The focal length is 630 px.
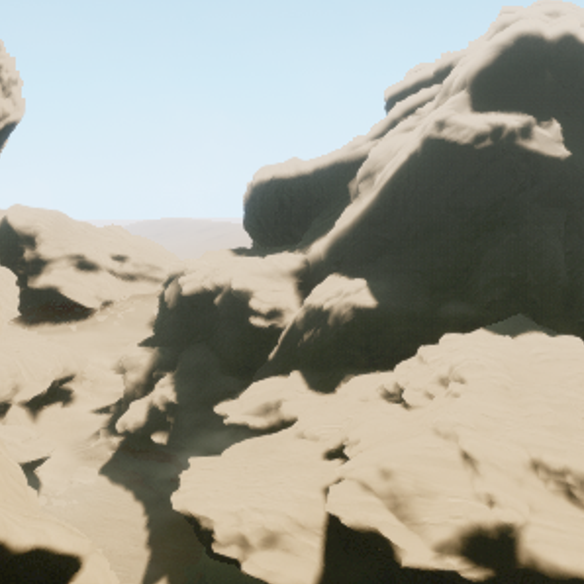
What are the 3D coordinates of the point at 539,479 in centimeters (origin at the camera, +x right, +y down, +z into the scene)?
(1292, 976, 3495)

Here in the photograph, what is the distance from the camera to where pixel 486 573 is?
30870 mm

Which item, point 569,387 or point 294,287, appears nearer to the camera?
point 569,387

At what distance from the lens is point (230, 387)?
65252mm

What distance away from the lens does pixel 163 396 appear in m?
65.5

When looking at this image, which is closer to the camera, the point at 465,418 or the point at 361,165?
the point at 465,418

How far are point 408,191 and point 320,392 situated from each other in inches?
963

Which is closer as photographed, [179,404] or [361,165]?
[179,404]

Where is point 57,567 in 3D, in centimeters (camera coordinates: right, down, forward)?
(-848, 985, 2260)

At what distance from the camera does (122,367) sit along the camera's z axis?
244 ft

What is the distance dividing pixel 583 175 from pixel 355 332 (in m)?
27.3

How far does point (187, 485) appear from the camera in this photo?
38.8 m

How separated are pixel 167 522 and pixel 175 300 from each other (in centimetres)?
2890

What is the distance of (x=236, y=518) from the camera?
35032 millimetres

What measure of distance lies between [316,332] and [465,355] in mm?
17077

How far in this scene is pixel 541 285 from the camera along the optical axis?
58232 mm

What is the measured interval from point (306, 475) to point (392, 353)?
72.0 feet

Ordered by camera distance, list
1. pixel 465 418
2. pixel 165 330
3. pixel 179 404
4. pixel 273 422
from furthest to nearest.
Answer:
pixel 165 330 > pixel 179 404 > pixel 273 422 > pixel 465 418

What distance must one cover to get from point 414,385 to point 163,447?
28.4 m

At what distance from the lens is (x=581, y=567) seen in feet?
100

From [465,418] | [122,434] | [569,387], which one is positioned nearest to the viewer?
[465,418]

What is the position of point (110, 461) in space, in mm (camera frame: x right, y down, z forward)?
(-18886, 17389, 64687)

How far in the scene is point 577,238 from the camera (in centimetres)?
6301
